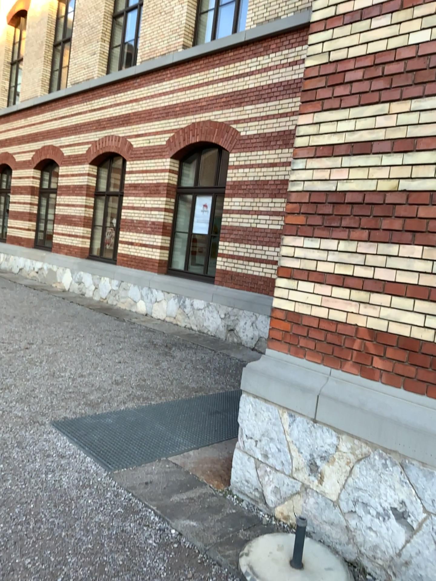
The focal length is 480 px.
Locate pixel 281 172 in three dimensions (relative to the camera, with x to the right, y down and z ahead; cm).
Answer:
(44, -76, 328)

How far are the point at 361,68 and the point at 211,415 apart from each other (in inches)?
130

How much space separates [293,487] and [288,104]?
247cm

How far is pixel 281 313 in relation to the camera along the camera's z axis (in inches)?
125

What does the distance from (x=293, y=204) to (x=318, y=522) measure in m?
1.94

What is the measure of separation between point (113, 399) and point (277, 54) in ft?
11.2

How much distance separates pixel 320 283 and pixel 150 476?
1768mm

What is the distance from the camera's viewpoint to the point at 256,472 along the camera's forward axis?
3.18 m

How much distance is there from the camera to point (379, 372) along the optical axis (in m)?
2.70

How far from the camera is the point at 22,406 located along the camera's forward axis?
4309 mm

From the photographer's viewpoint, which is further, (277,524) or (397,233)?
(277,524)

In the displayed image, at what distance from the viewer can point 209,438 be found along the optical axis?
4125 millimetres

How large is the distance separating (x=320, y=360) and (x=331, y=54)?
1886mm

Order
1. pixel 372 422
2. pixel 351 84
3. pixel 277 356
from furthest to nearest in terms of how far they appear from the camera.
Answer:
pixel 277 356
pixel 351 84
pixel 372 422

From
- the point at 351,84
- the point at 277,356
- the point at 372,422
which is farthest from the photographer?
the point at 277,356

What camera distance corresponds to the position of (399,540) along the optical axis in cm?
248

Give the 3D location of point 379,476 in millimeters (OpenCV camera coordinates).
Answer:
(861, 1024, 2574)

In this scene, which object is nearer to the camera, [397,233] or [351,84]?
[397,233]

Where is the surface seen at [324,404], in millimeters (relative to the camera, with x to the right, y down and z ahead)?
(630, 702, 2836)

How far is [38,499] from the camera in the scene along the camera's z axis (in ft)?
9.70

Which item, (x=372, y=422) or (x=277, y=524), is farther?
(x=277, y=524)

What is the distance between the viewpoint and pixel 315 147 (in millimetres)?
3051

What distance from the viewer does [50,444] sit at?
12.0 feet
